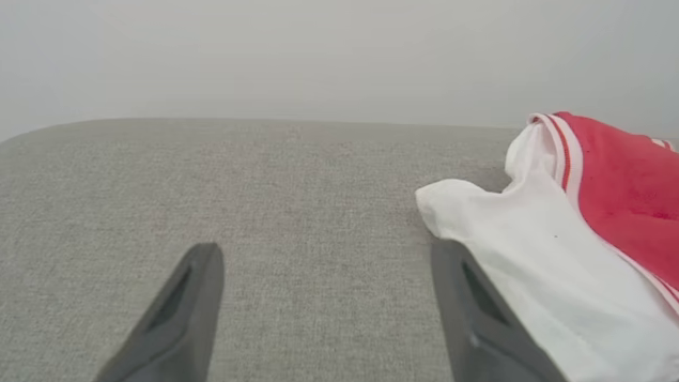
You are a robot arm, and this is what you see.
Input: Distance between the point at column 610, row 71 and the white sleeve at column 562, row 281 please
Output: About 43.2 centimeters.
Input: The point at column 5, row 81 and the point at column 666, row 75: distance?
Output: About 72.5 centimeters.
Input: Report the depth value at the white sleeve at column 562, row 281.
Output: About 21.2 centimeters.
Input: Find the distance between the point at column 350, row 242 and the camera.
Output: About 27.4 centimeters.
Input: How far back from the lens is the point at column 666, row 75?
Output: About 55.8 centimeters.
